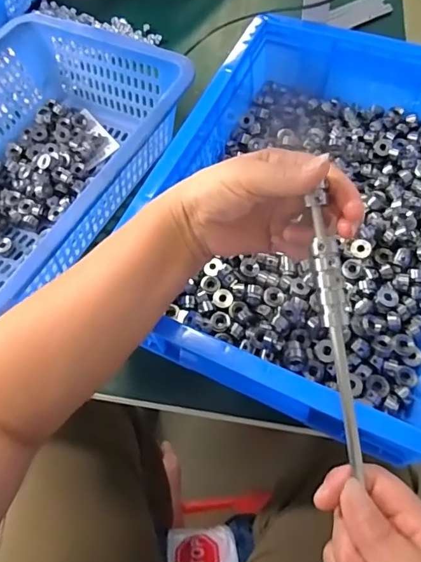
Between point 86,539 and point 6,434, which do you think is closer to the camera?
point 6,434

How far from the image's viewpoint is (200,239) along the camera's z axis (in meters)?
0.353

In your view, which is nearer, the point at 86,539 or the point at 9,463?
the point at 9,463

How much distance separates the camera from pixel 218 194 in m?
0.325

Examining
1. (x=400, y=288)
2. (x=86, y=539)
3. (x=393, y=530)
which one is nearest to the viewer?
(x=393, y=530)

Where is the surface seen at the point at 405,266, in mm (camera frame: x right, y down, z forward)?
(191, -16, 472)

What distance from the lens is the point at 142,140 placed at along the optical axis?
457 millimetres

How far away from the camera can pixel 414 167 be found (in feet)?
1.727

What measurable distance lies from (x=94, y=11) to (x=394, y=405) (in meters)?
0.723

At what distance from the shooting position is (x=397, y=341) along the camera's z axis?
0.448 metres

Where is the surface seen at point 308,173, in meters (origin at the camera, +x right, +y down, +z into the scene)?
(0.062, -0.068, 0.295)

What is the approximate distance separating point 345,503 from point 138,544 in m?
0.402

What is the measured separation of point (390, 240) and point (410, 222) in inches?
1.31

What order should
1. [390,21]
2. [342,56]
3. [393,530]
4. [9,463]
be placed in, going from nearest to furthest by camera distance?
[393,530] → [9,463] → [342,56] → [390,21]

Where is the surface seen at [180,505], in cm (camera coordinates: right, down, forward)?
(-5.6, 41.6, 96.2)

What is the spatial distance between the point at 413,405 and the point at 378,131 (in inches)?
12.24

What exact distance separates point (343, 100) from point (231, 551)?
0.584 m

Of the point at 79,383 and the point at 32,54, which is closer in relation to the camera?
the point at 79,383

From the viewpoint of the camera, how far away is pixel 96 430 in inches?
25.67

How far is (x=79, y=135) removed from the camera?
1.985 feet

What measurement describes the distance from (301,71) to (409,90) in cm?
13.4

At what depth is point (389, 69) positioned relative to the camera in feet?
1.756

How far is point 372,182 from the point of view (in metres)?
0.537
